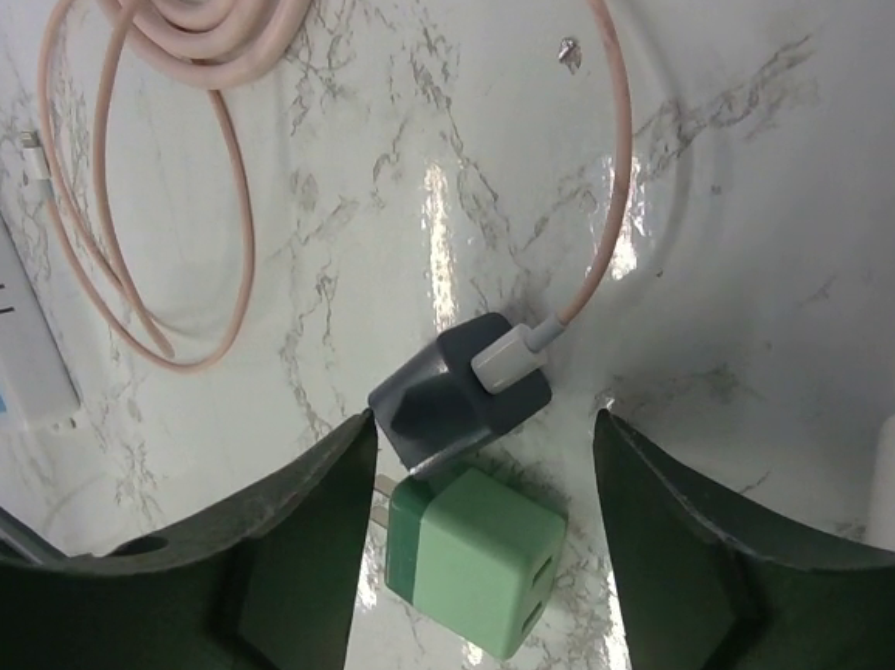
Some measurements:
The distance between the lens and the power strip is 32.9 centimeters.
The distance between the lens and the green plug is 15.4 centimeters.
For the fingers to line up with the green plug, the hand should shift 0.3 centimeters left.
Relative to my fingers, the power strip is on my left.
